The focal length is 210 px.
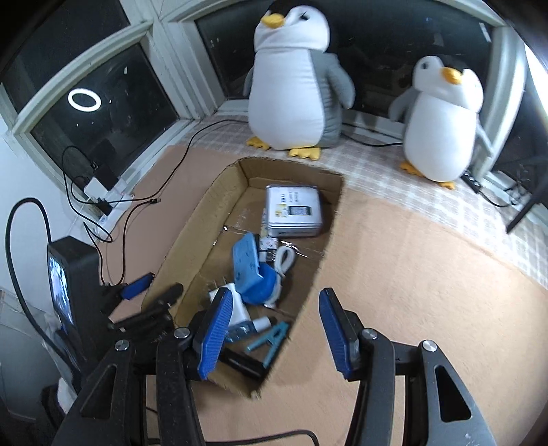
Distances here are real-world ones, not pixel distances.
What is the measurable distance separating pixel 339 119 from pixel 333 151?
0.062 meters

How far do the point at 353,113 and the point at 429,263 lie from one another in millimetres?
334

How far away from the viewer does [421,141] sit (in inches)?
9.17

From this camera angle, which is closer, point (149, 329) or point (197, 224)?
point (149, 329)

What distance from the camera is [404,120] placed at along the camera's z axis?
256 mm

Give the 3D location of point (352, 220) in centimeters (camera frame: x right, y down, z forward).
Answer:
(10.6, -2.5, 27.6)

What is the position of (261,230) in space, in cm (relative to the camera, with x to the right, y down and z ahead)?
(-1.8, -1.0, 27.9)

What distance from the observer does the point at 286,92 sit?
27.3cm

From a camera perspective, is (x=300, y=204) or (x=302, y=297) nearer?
(x=302, y=297)

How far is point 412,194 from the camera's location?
0.278 metres

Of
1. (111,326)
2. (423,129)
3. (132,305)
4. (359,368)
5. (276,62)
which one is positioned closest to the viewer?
(359,368)

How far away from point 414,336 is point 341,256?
13.8cm

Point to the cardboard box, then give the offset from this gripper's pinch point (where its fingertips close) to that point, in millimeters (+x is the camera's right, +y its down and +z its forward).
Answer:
(192,237), offset (-110, -38, 135)

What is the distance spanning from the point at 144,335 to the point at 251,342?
12.0 centimetres

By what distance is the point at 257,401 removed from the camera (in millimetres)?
190

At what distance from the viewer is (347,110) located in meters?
0.375

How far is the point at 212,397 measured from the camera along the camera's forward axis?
0.653ft

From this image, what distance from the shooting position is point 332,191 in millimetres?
269

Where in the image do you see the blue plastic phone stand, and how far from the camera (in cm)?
[246,263], 24.6 cm
